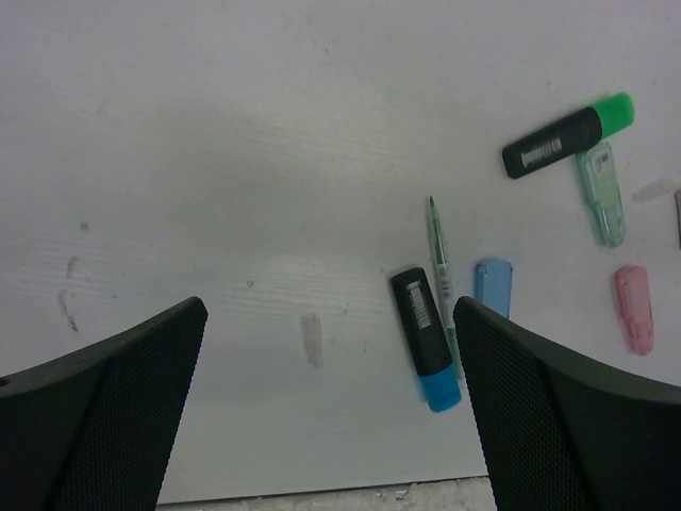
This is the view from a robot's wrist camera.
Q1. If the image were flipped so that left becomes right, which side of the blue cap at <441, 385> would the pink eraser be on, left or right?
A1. left

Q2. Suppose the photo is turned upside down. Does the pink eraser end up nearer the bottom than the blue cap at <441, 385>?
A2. yes

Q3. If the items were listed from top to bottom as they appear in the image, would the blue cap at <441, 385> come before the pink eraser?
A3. no

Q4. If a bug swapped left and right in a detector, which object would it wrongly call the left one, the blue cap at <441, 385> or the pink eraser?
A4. the pink eraser

